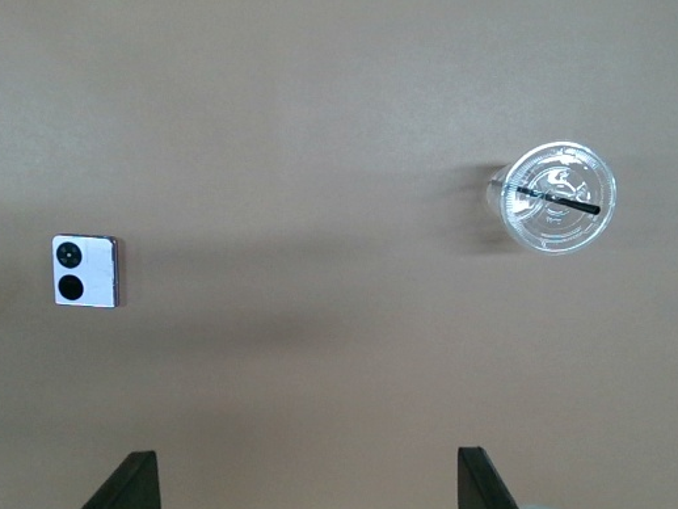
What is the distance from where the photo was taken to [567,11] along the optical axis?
1.789 ft

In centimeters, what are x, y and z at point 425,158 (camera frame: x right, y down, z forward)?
(9.8, -10.9, 57.9)

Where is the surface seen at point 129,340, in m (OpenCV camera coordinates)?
(-0.266, 0.109, 0.639)

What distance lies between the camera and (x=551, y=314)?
0.597 meters

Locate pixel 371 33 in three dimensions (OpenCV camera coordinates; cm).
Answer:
(3.6, -24.2, 56.3)

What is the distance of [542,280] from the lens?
0.591 meters

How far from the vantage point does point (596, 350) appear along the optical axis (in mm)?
599

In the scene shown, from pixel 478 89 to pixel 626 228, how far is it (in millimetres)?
232

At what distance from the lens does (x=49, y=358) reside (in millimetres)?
651

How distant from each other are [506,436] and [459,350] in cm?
12.8

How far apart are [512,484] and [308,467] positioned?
0.858 ft

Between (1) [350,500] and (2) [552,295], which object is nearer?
(2) [552,295]

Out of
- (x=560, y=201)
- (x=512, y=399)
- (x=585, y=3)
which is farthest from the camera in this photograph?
(x=512, y=399)

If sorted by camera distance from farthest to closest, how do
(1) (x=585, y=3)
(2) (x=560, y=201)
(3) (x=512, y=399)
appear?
(3) (x=512, y=399) > (1) (x=585, y=3) > (2) (x=560, y=201)

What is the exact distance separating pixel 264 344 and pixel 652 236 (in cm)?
47.3

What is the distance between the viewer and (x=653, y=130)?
558 millimetres

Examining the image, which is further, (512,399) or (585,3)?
(512,399)

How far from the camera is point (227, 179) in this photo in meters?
0.598

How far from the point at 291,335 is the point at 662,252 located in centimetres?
44.5

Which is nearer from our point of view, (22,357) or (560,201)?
(560,201)

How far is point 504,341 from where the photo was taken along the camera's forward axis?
605 millimetres

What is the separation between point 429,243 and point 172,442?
0.421 meters

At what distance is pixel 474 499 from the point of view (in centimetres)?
12.9
